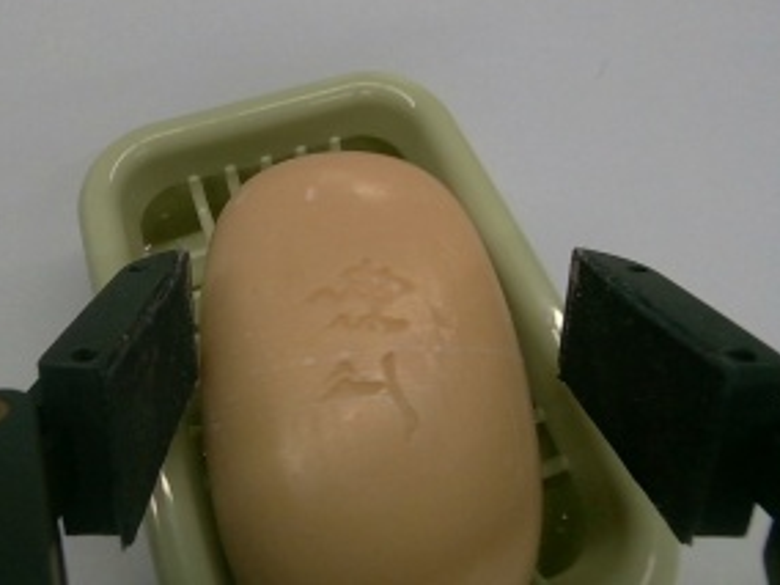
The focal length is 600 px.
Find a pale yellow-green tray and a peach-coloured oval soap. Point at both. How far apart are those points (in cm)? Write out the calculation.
Pale yellow-green tray: at (168, 174), depth: about 13.4 cm
Peach-coloured oval soap: at (369, 418), depth: about 7.3 cm
Gap in the image plane: about 5.5 cm
Depth gap = 13.4 - 7.3 = 6.1 cm
Straight-line distance = sqrt(gap in the image plane^2 + depth gap^2) = sqrt(5.5^2 + 6.1^2) = 8.2 cm
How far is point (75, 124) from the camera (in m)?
0.17
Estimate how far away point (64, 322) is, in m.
0.14
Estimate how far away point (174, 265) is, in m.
0.09
